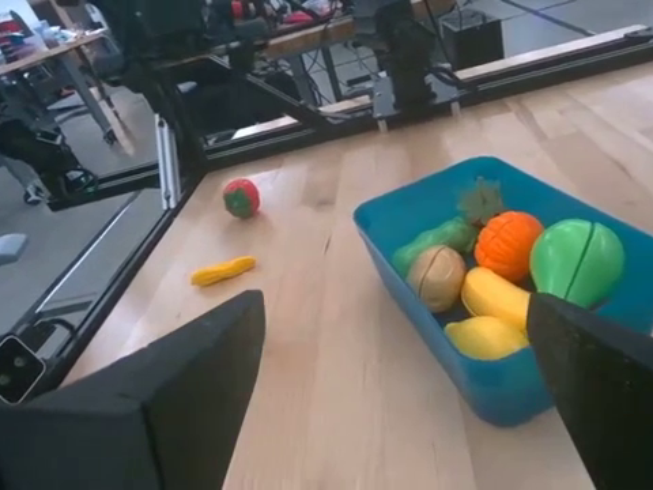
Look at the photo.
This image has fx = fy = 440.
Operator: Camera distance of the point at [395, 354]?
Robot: about 31.0 centimeters
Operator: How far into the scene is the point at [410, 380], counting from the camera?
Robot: about 28.9 centimeters
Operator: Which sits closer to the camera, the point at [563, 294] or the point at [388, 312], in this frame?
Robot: the point at [563, 294]
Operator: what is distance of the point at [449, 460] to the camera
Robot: about 23.7 centimeters
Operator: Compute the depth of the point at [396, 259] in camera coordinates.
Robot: about 34.4 centimeters
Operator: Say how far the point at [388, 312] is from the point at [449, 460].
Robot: about 12.9 centimeters
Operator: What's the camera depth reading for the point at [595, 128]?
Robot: about 48.2 centimeters
